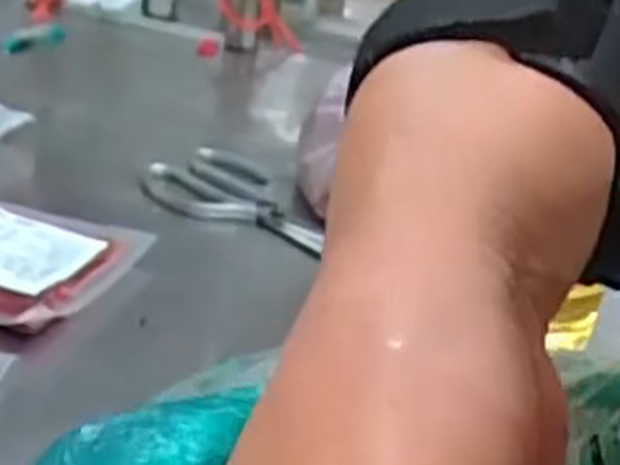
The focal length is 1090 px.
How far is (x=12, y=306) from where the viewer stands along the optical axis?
2.311ft

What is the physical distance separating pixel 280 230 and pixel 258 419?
0.707m

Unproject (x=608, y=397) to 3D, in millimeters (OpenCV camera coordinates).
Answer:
(84, 46, 307)

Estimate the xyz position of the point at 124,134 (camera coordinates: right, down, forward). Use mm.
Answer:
(-197, -104, 1152)

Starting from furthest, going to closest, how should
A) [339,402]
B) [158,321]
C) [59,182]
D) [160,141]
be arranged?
1. [160,141]
2. [59,182]
3. [158,321]
4. [339,402]

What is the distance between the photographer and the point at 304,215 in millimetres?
910

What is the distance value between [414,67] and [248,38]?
1074 mm

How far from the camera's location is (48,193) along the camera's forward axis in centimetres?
100.7

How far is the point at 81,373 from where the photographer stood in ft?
2.337

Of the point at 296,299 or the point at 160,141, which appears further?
the point at 160,141

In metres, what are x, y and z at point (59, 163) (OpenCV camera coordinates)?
(-0.230, -0.063, 0.992)

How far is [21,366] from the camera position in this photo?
68.5 cm

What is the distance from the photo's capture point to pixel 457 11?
0.230m

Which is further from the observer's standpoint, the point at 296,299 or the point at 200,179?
the point at 200,179

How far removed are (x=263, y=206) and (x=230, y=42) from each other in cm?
42.7

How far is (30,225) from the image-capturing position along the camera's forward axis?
2.699ft

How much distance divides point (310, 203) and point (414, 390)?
0.784 metres

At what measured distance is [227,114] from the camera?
51.70 inches

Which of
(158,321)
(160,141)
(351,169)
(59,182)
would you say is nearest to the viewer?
(351,169)

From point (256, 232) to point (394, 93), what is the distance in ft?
2.194

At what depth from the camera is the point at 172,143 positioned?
1.171m

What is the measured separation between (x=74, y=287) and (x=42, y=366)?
0.075 metres

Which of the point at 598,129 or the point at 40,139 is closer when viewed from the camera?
the point at 598,129
